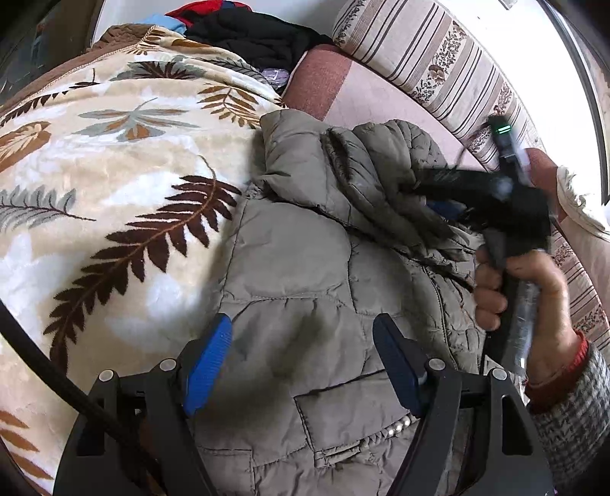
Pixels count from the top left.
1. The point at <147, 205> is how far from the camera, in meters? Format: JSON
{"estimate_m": 0.157}
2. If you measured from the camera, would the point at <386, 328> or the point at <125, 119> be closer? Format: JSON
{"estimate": "point at <386, 328>"}
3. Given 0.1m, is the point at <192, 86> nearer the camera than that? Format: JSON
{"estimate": false}
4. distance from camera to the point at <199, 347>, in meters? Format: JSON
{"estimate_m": 0.082}
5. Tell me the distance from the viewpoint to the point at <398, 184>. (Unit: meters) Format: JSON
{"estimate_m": 0.240}
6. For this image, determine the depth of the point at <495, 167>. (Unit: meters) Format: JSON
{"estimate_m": 0.611}
